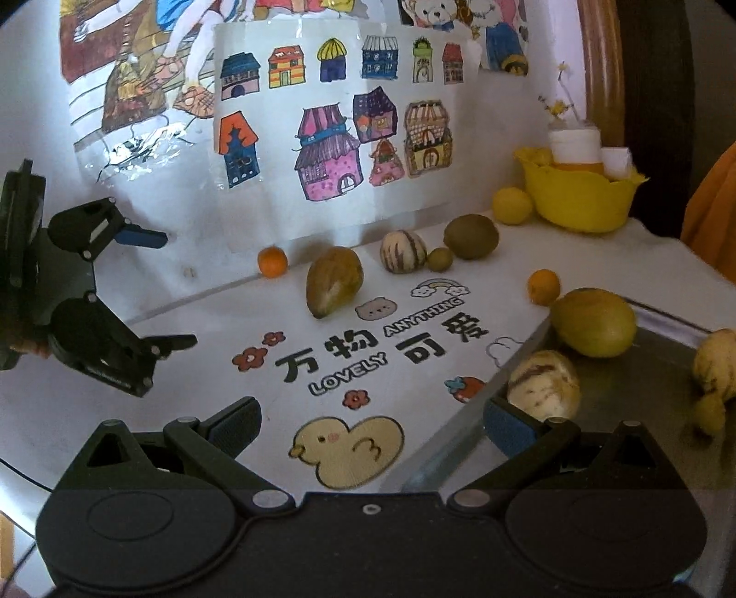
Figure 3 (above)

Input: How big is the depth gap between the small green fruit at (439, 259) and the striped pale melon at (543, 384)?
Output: approx. 7.6 inches
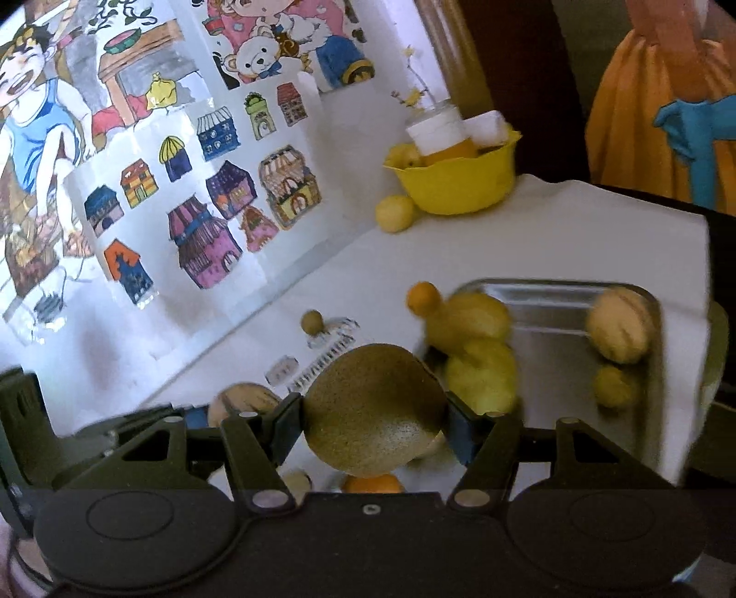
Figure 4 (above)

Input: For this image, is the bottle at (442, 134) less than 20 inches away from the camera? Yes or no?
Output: yes
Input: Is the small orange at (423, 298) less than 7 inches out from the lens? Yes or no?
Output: no
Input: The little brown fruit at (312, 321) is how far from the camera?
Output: approx. 14.9 inches
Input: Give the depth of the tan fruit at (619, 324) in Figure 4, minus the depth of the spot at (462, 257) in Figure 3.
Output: -8.0 inches
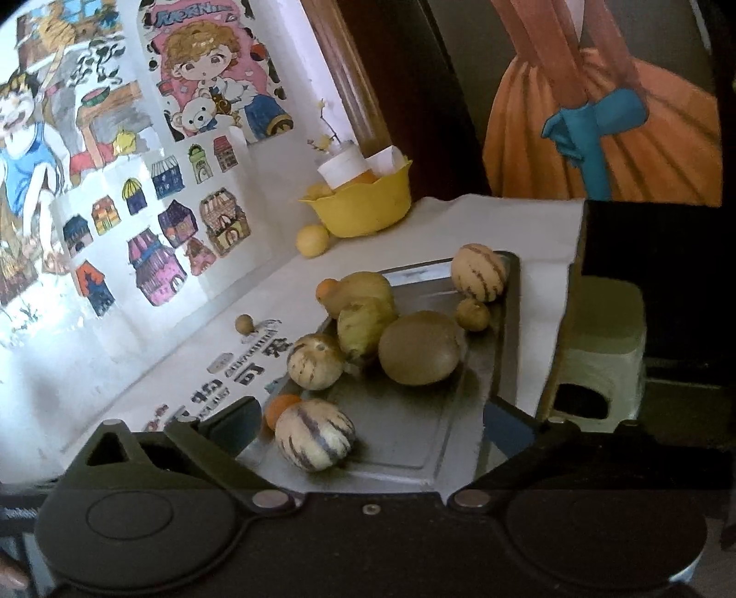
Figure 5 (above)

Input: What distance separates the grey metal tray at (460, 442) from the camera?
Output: approx. 8.0 inches
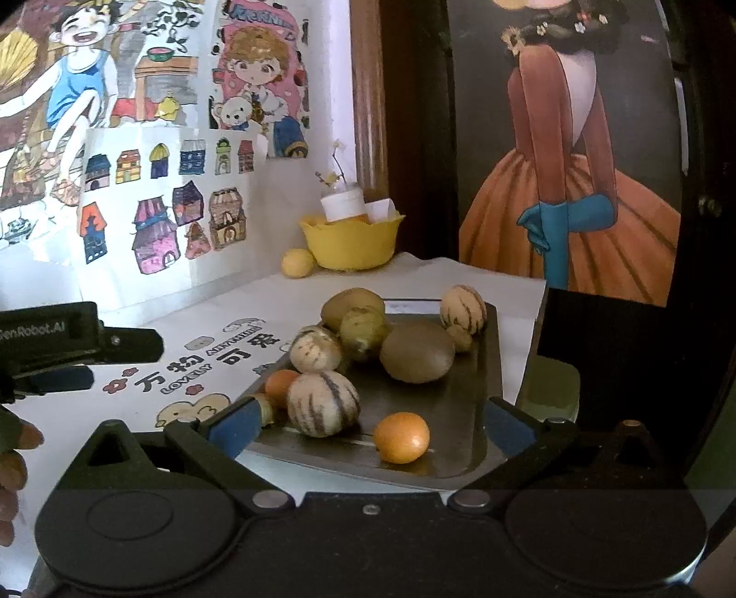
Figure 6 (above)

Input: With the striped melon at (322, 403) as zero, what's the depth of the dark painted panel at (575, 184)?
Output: approx. 18.1 inches
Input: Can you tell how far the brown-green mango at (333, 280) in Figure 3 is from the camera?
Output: approx. 12.2 inches
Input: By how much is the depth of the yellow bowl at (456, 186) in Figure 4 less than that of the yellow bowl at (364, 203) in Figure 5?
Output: 4.4 inches
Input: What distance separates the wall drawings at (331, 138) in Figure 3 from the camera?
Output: approx. 14.1 inches
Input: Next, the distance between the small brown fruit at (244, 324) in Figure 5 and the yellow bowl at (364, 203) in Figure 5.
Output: approx. 10.7 inches
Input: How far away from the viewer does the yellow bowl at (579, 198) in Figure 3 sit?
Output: approx. 15.2 inches
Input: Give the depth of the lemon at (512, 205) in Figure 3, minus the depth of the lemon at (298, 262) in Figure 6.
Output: -7.0 inches
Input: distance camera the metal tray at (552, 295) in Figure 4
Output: approx. 11.4 inches
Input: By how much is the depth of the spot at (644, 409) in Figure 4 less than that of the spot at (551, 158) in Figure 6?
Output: 20.7 inches
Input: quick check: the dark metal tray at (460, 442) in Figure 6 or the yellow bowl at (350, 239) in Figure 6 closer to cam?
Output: the dark metal tray
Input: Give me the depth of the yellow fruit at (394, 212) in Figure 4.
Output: approx. 19.4 inches
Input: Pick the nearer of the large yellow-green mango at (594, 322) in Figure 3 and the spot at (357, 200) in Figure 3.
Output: the large yellow-green mango at (594, 322) in Figure 3
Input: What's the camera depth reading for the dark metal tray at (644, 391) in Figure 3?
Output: approx. 7.8 inches
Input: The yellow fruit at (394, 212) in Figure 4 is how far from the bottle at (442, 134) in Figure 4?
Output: approx. 5.4 inches
